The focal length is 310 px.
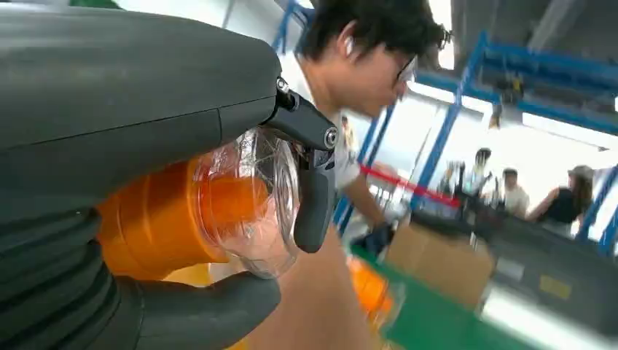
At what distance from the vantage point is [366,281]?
441mm

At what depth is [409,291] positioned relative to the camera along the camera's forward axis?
599 mm
